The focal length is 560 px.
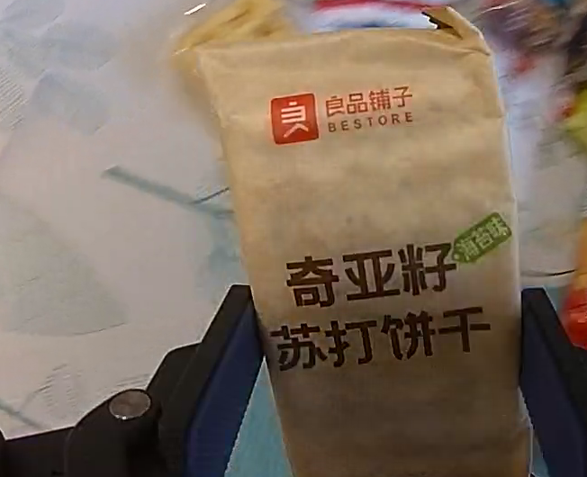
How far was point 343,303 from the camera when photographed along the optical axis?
112mm

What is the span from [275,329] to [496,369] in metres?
0.048

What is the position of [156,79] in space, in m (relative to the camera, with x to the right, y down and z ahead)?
(-0.068, -0.075, 0.256)

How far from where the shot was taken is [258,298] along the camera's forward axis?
116 millimetres

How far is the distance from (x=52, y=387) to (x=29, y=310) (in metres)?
0.035

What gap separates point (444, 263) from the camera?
0.348ft

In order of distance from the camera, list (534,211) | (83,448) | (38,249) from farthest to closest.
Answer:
(534,211) > (38,249) > (83,448)

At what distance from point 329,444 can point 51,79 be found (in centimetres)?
21.3

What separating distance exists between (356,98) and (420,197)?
0.023m

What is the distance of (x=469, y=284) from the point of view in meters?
0.106

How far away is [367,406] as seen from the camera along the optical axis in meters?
0.118

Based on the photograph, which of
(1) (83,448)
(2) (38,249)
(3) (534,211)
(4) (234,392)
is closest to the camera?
(1) (83,448)

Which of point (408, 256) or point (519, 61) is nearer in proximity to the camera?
point (408, 256)

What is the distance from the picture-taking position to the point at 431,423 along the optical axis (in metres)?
0.115

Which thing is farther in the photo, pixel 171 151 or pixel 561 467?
pixel 171 151

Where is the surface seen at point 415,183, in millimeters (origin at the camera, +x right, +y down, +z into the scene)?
(23, -10, 103)

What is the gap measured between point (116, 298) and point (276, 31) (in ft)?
0.464

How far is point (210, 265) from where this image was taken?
9.83 inches

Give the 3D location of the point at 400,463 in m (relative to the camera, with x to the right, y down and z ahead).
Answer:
(0.023, 0.053, 0.120)

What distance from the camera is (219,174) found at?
0.842 feet

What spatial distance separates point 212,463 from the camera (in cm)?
8.6

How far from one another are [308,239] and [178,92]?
17.3cm

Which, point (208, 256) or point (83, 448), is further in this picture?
point (208, 256)
